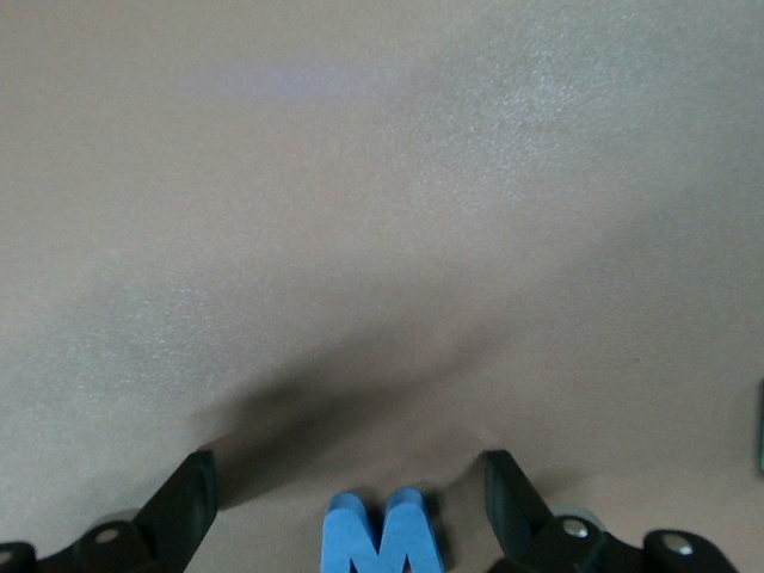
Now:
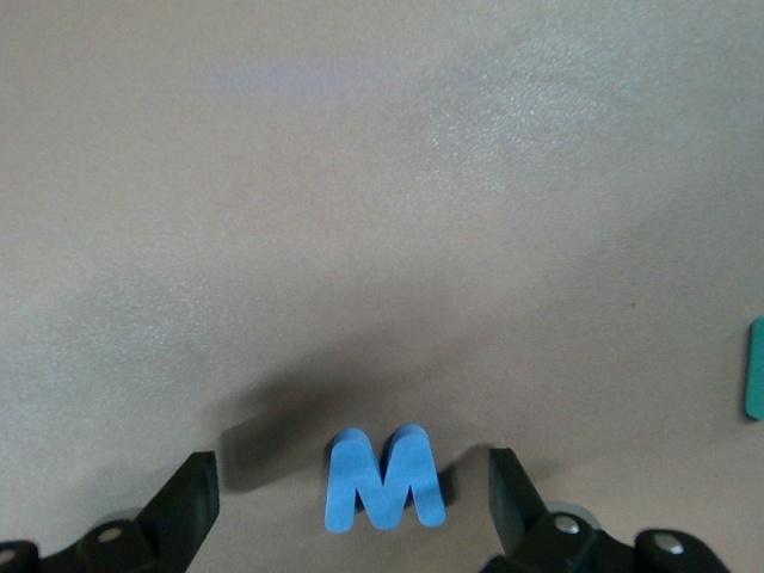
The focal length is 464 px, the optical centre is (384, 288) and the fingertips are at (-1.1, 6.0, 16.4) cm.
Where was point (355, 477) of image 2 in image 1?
[349, 547]
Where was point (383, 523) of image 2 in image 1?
out of view
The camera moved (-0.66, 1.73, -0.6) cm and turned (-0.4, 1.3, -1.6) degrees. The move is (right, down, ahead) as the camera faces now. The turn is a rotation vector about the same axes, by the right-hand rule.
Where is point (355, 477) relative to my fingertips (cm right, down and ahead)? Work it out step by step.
In image 1: (349, 547)
Lens distortion: small
Corrected for the turn = (349, 547) rotated by (0.4, -1.3, 1.6) degrees = (331, 542)
Shift in y = 542 − 477 = 65 px
Pixels from centre = 542 − 288 = 254 px
Depth = (focal length × move down − pixels from centre × move ahead) / shift = (464 × 1.73 − 254 × (-0.6)) / 65 = (802.72 − (-152.4)) / 65 = 955.12 / 65 = 14.7 cm
Right of the camera = (x − centre x) × depth / focal length = (355 − 384) × 14.7 / 464 = -0.9 cm
Down from the camera = (y − centre y) × depth / focal length = (477 − 288) × 14.7 / 464 = 6.0 cm
From the fingertips = (right, down, depth) − fingertips = (-0.9, 6.0, 14.7) − (-1.1, 6.0, 16.4) = (0.2, 0.0, -1.7) cm
Between the fingers? yes
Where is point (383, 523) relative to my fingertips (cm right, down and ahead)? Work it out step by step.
In image 1: out of view, so can't triangulate
Depth by eye ≈ 14.4 cm
Right of the camera = (x − centre x) × depth / focal length = (383 − 384) × 14.4 / 464 = 0.0 cm
Down from the camera = (y − centre y) × depth / focal length = (523 − 288) × 14.4 / 464 = 7.3 cm
From the fingertips = (right, down, depth) − fingertips = (0.0, 7.3, 14.4) − (-1.1, 6.0, 16.4) = (1.1, 1.3, -2.0) cm
Between the fingers? maybe
